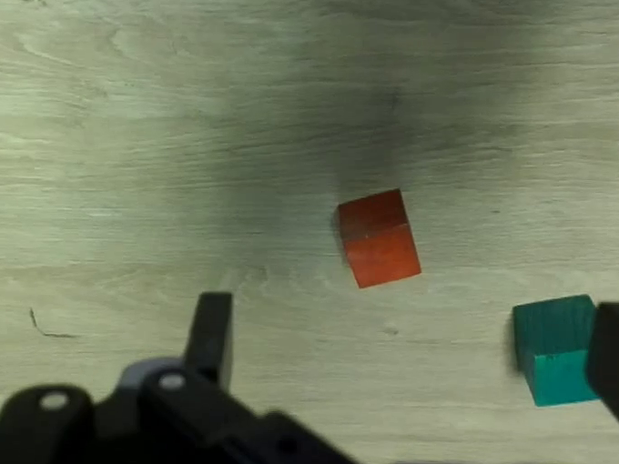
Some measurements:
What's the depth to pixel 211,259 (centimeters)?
The depth of pixel 211,259 is 43.5 cm.

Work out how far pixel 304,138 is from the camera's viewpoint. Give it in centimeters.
The camera is separated from pixel 304,138 by 39.1 cm.

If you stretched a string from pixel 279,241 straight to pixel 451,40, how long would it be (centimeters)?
A straight line from pixel 279,241 to pixel 451,40 would be 15.8 cm long.

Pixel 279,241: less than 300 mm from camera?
no

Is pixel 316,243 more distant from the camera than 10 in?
yes

